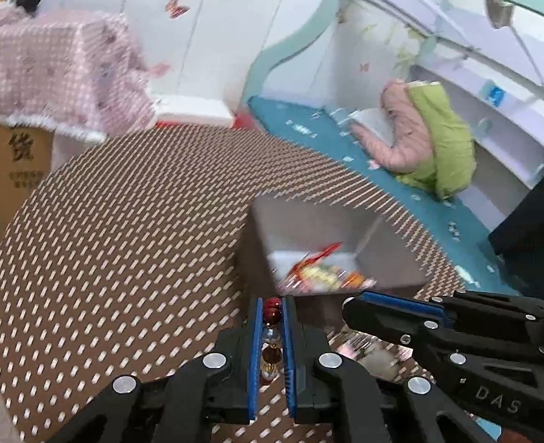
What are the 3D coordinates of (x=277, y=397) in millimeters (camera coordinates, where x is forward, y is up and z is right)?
(177, -124, 4)

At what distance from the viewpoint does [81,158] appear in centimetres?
30.3

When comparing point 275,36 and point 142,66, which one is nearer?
point 142,66

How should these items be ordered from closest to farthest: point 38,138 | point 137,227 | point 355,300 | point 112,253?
1. point 355,300
2. point 112,253
3. point 137,227
4. point 38,138

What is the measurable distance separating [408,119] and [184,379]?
1.515 meters

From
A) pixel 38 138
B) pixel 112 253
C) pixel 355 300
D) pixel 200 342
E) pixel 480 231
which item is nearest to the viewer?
pixel 355 300

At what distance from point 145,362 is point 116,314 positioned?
0.046 meters

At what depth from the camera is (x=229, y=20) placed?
1.238m

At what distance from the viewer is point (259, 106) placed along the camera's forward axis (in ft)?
4.874

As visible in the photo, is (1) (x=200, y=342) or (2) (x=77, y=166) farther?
(2) (x=77, y=166)

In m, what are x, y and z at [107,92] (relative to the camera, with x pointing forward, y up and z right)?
(0.966, 0.536, -0.671)

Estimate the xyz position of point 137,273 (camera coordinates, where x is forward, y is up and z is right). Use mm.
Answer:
(219, -42, -111)

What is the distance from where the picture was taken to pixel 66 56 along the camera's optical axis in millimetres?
549

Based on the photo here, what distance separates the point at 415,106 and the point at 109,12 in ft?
5.271

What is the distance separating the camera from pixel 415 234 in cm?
41.6

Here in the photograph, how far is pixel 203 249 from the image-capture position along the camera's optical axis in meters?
0.263

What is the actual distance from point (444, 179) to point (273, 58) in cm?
112.3

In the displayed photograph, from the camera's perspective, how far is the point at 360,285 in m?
0.281

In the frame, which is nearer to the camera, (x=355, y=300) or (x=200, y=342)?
(x=355, y=300)

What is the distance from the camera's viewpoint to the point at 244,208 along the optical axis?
1.077 ft

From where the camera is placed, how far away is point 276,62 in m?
1.476

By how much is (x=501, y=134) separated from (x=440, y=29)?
93.7 centimetres

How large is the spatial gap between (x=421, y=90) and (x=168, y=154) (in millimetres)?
1405
